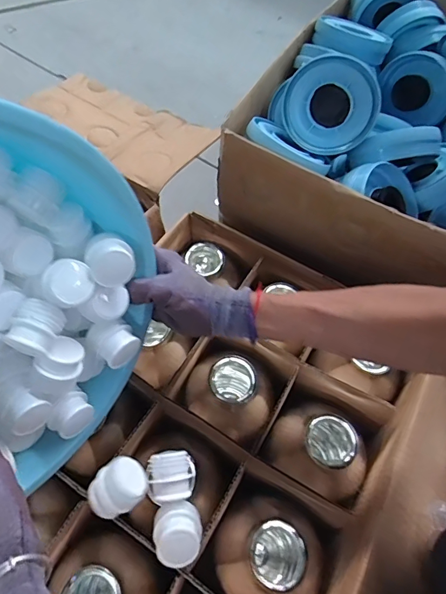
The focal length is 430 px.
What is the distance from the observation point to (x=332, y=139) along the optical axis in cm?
59.4

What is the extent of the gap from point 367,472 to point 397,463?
7.0 cm

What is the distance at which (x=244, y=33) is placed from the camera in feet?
4.414

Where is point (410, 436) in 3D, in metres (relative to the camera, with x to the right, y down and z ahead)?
(0.196, 0.143, 0.481)

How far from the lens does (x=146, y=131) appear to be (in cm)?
69.7

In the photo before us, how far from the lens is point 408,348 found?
1.241 feet

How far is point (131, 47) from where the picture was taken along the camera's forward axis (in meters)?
1.270

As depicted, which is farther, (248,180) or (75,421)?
(248,180)

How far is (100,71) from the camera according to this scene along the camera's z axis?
120.7 cm

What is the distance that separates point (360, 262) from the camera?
0.585 metres

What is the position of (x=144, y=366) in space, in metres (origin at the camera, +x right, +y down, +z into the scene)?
(-0.098, 0.083, 0.552)

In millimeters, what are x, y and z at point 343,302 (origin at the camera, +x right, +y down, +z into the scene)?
(108, 3, 398)

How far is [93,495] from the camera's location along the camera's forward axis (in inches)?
16.80

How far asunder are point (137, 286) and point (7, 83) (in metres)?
1.063

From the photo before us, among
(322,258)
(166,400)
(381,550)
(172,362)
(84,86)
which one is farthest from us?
(84,86)

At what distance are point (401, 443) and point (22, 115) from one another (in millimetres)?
470

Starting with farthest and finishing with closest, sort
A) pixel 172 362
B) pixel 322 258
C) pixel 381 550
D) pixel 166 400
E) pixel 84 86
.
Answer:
pixel 84 86
pixel 322 258
pixel 172 362
pixel 166 400
pixel 381 550

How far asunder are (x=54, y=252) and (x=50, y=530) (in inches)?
11.61

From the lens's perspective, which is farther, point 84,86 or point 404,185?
point 84,86

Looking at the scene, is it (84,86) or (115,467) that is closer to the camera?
(115,467)

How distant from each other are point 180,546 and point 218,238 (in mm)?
373

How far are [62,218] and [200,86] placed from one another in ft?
2.723

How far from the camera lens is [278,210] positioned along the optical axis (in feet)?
1.982
